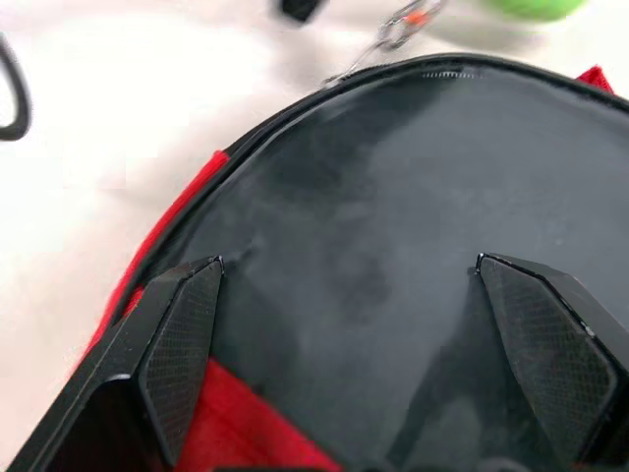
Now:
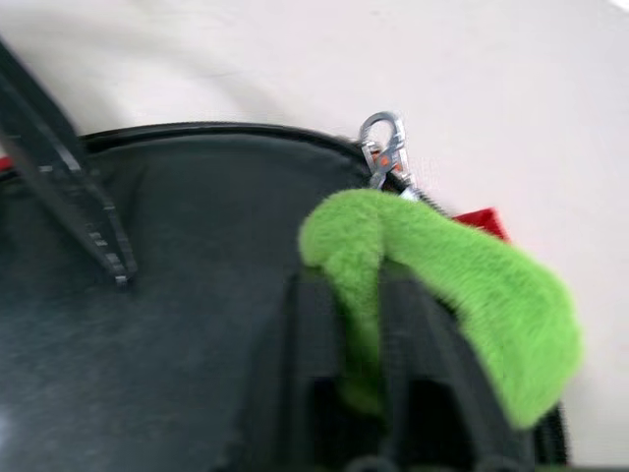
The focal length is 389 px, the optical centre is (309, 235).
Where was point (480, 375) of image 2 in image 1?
on the gripper
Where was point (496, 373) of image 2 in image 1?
out of view
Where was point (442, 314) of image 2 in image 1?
on the gripper
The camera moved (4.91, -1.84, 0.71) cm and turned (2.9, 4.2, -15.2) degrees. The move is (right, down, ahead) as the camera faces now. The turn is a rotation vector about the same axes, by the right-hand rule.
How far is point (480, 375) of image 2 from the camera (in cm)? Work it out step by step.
Match in image 1: it moves with the camera, so can't triangulate
Depth by eye ≈ 6.7 cm
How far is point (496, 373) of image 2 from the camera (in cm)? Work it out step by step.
Match in image 1: out of view, so can't triangulate
Depth by eye ≈ 8.3 cm
